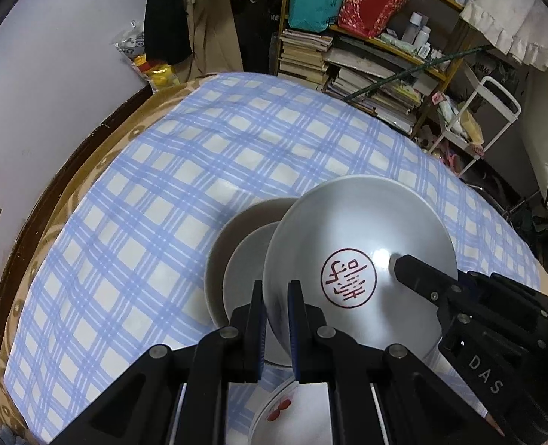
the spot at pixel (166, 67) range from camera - 72.7 centimetres
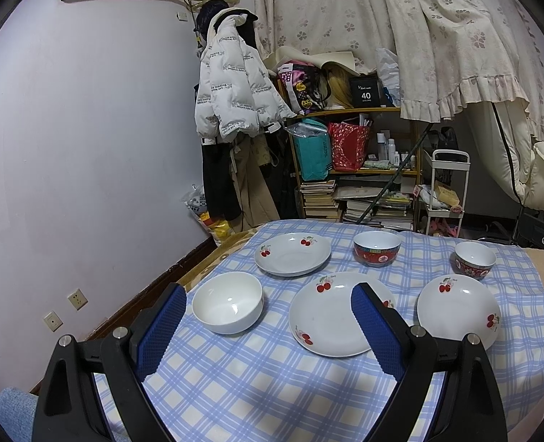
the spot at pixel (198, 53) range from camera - 118.4 centimetres
